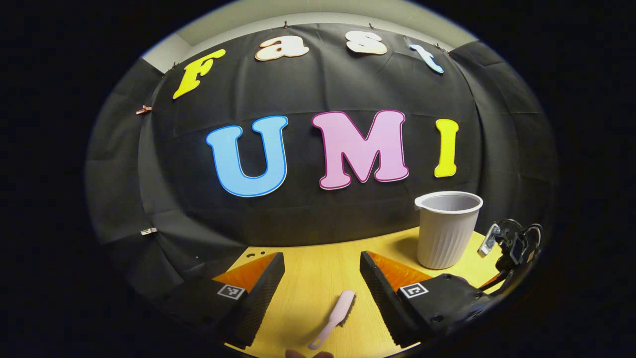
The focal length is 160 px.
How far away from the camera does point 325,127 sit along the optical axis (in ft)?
1.60

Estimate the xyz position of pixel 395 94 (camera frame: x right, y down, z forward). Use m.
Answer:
(0.301, -0.381, 0.469)

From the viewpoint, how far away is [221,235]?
580 mm

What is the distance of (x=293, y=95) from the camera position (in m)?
0.46

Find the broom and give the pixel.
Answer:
(331, 318)

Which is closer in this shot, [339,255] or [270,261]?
[270,261]

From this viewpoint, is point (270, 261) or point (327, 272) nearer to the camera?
point (270, 261)

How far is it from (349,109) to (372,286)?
1.765 ft

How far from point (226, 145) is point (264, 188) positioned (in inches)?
8.82

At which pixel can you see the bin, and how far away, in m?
(446,231), 0.297 m

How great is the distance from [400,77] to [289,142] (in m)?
0.56

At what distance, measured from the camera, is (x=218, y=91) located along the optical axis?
446 mm

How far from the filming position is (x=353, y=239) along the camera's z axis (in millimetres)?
626

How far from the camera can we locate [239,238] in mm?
596

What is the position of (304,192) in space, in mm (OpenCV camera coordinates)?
(-43, 40, 540)

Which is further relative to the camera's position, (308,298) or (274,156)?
(274,156)

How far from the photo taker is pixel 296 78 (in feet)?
1.49

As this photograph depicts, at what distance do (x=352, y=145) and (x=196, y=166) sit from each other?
1.961 feet

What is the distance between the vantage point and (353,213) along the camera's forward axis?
58.0 cm
